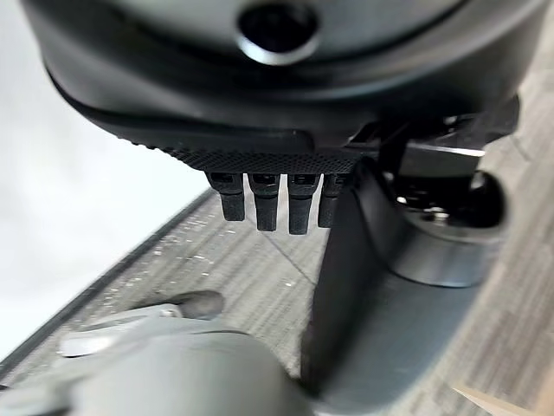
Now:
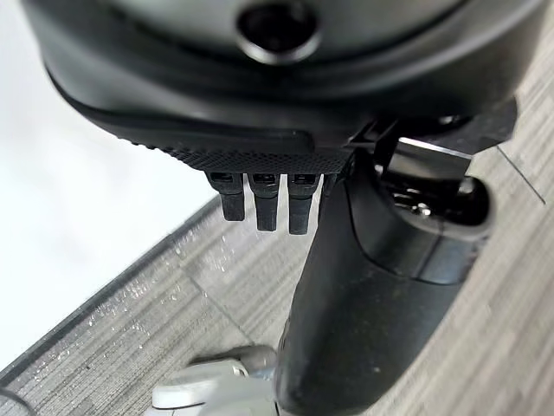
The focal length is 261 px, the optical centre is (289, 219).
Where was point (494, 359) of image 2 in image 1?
[492, 282]
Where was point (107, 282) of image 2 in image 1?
[173, 219]
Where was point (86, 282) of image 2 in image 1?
[158, 217]
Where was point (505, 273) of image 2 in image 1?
hidden
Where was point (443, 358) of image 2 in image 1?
hidden
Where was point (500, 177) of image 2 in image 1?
hidden
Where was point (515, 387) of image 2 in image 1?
[508, 305]
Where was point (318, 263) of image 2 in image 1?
on the gripper
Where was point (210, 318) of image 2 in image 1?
[267, 252]
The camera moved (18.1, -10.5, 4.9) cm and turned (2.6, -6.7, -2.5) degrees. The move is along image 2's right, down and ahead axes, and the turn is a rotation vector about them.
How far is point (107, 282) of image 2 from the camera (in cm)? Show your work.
In image 1: (173, 219)
Lens distortion: small
With the camera's turn undone = (173, 219) rotated by (-2.6, 6.7, 2.5) degrees = (208, 226)
Parallax in x = 208 - 107 = 101 px
Pixels from centre = 208 - 289 = -81 px
Depth = (focal length * move right - pixels from centre * move ahead) / parallax = (261 * 18.1 - (-81) * 4.9) / 101 = (4724.1 - (-396.9)) / 101 = 5121 / 101 = 50.7 cm
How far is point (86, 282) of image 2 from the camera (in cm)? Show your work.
In image 1: (158, 217)
Lens distortion: small
With the camera's turn undone = (158, 217) rotated by (-2.6, 6.7, 2.5) degrees = (194, 224)
Parallax in x = 194 - 86 = 108 px
Pixels from centre = 194 - 289 = -95 px
Depth = (focal length * move right - pixels from centre * move ahead) / parallax = (261 * 18.1 - (-95) * 4.9) / 108 = (4724.1 - (-465.5)) / 108 = 5189.6 / 108 = 48.1 cm
